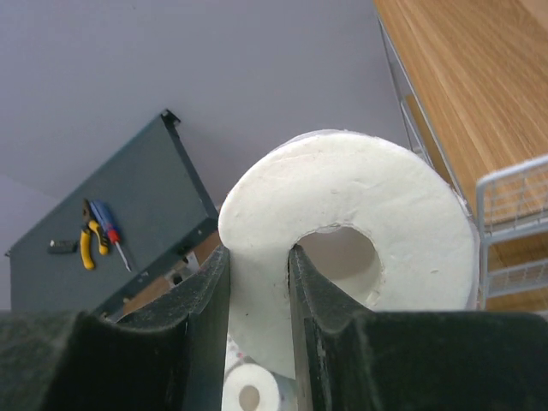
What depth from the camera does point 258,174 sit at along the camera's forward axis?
13.1cm

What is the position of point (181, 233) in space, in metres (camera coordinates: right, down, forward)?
(-0.144, 0.040, 0.514)

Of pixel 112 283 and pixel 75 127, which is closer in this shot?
pixel 112 283

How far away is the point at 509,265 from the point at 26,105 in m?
0.819

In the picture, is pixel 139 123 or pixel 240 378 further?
pixel 139 123

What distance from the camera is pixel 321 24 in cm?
51.4

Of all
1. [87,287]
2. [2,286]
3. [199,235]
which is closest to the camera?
[199,235]

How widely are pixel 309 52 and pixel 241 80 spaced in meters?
0.131

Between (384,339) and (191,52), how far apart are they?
0.617 meters

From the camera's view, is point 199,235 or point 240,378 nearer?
point 199,235

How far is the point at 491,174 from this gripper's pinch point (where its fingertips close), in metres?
0.155

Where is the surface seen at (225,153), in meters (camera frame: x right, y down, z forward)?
(-0.116, -0.123, 0.769)

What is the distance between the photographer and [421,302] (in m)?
0.135

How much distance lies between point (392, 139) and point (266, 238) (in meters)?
0.660

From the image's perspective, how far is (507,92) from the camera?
0.236m

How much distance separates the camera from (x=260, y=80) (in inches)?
23.75

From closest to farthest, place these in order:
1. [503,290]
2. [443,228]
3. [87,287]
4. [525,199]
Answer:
1. [443,228]
2. [525,199]
3. [503,290]
4. [87,287]

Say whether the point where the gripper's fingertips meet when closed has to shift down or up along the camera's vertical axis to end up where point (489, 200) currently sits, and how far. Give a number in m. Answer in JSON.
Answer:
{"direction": "up", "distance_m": 0.024}

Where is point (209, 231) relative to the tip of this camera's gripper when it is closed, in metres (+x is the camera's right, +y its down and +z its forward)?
(-0.098, 0.018, 0.376)

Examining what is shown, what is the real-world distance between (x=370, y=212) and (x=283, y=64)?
51.1 centimetres

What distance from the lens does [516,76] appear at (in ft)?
0.780

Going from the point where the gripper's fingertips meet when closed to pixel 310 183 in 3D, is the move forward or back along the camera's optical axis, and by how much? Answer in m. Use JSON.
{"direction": "back", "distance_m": 0.020}

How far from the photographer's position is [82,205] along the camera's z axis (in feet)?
2.163

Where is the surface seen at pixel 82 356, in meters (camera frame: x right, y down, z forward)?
(-0.021, 0.016, 0.035)

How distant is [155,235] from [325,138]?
1.537 feet

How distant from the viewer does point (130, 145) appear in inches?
26.28

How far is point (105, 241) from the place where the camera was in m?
0.568
